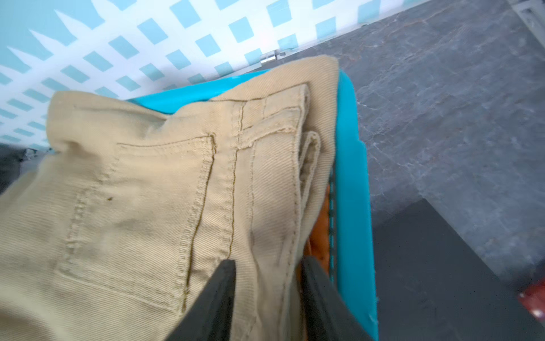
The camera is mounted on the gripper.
Is the surface at [419, 153] nearer than 40 centimeters to the camera or not? (yes/no) yes
Estimate depth: the surface at [145, 222]. 15.7 centimeters
Work out whether the surface at [98, 142] or the surface at [299, 206] is the more distant one. the surface at [98, 142]
If you measured straight from the surface at [97, 312] to the surface at [98, 142] with a ruler, what would you get? 14.9 centimeters
